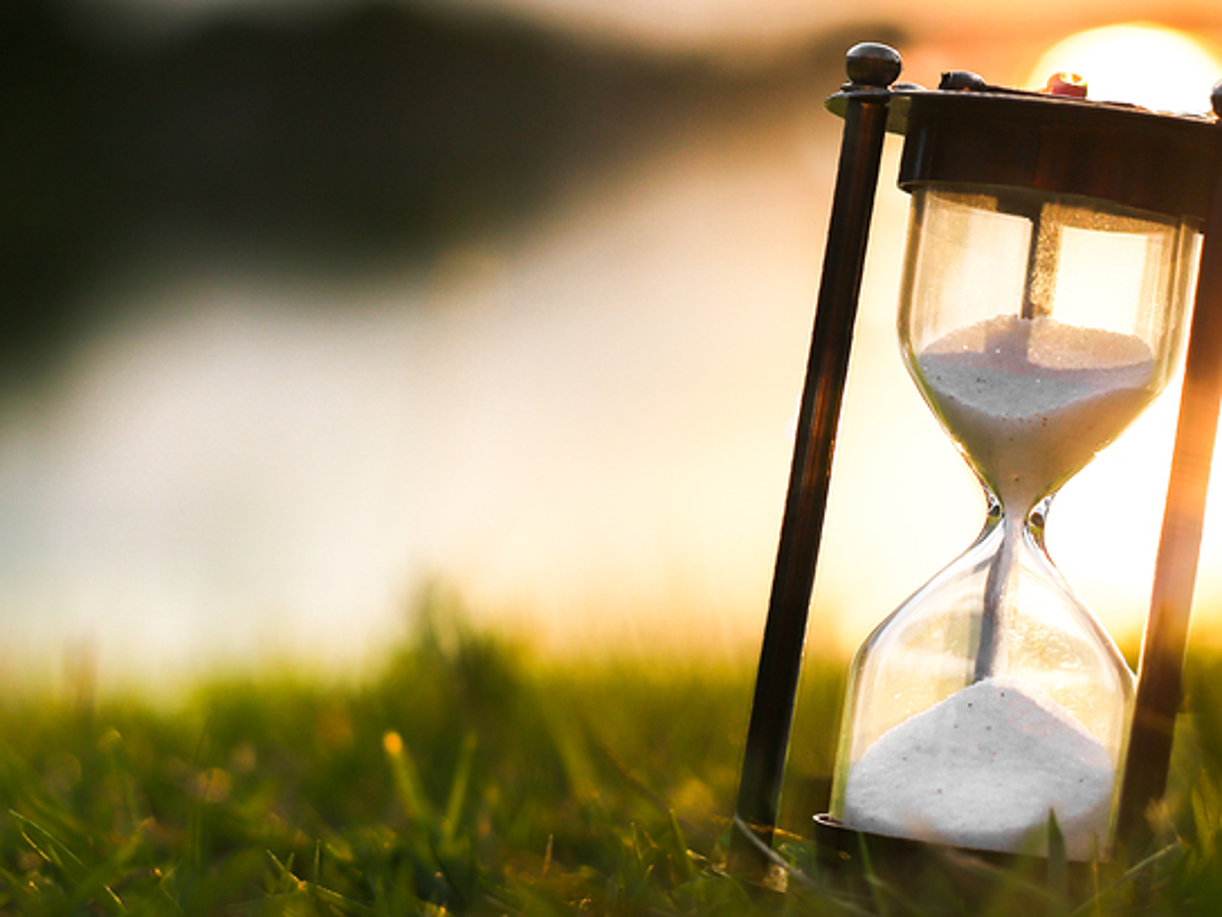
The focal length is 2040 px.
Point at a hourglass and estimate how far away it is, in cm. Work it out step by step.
Pixel: (1023, 410)
Endpoints: (942, 841), (1077, 79)
Size in pixels = √((1077 - 942)² + (841 - 79)²) = 774 px
Actual size ≈ 9.5 cm
Depth = focal length × actual size / size in pixels = 2040 × 9.5 / 774 = 25.0 cm
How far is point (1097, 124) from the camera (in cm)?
23.9
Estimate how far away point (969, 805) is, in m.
0.243
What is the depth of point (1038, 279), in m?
0.252
